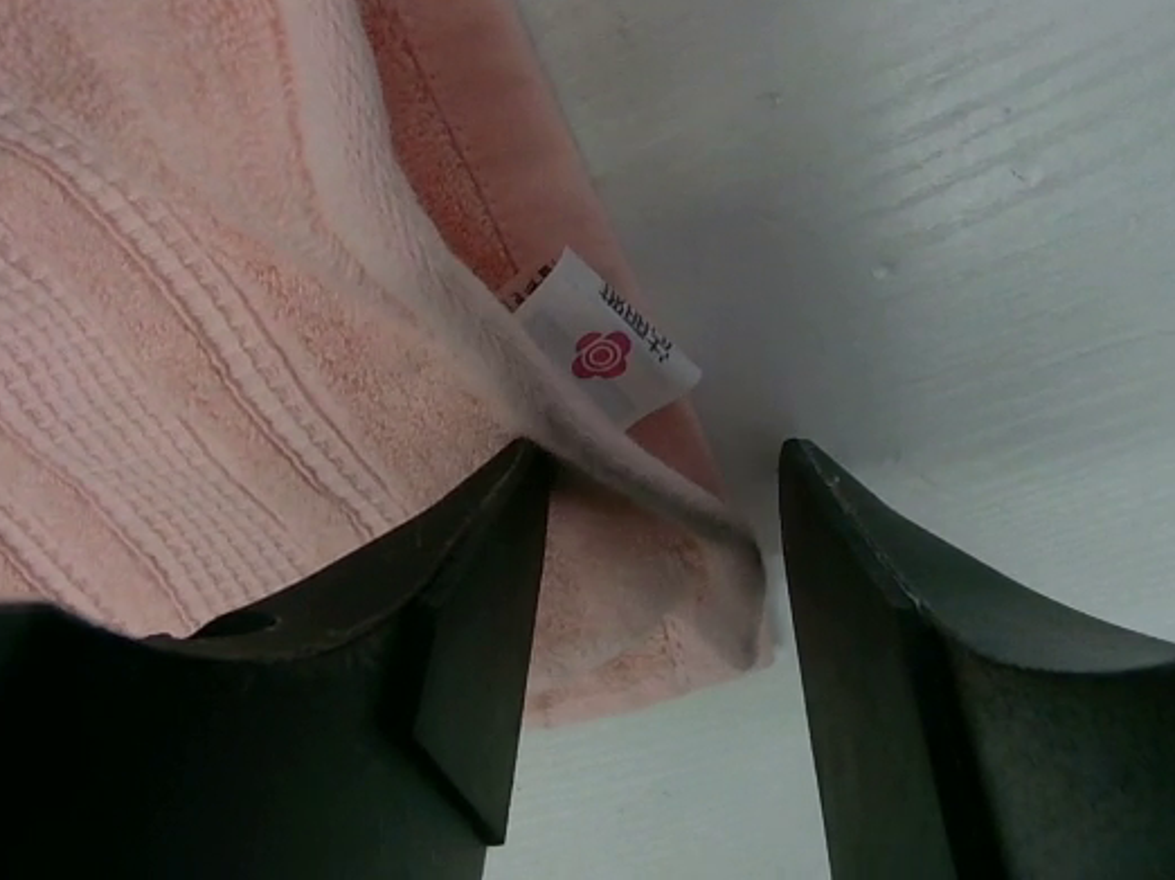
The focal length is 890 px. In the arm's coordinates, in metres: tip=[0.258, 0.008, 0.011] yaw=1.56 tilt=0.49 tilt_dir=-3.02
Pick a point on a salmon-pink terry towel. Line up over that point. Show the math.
Salmon-pink terry towel: at (230, 48)
Going straight down, the gripper lands at: (662, 460)
Gap right in the picture ≈ -0.059 m
Gap up in the picture ≈ 0.066 m
Picture right, in the arm's axes = (cos(yaw), sin(yaw)) = (cos(1.56), sin(1.56)) = (0.011, 1.000)
Picture up, in the arm's axes = (-sin(yaw), cos(yaw)) = (-1.000, 0.011)
Move = gap right × picture right + gap up × picture up = -0.059 × (0.011, 1.000) + 0.066 × (-1.000, 0.011) = (-0.067, -0.058) m
Target = tip + move = (0.258, 0.008) + (-0.067, -0.058) = (0.191, -0.050) m
Length of the move = √((-0.067)² + (-0.058)²) = 0.089 m
Lined up before the move (within 0.02 m)? 0.089 ≥ 0.02, so no
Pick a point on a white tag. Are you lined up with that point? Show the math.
White tag: at (586, 327)
Going straight down, the gripper lands at: (662, 460)
Gap right in the picture ≈ -0.010 m
Gap up in the picture ≈ 0.026 m
Picture right, in the arm's axes = (cos(yaw), sin(yaw)) = (cos(1.56), sin(1.56)) = (0.011, 1.000)
Picture up, in the arm's axes = (-sin(yaw), cos(yaw)) = (-1.000, 0.011)
Move = gap right × picture right + gap up × picture up = -0.010 × (0.011, 1.000) + 0.026 × (-1.000, 0.011) = (-0.026, -0.010) m
Target = tip + move = (0.258, 0.008) + (-0.026, -0.010) = (0.232, -0.002) m
Length of the move = √((-0.026)² + (-0.010)²) = 0.028 m
Lined up (within 0.02 m)? 0.028 ≥ 0.02, so no
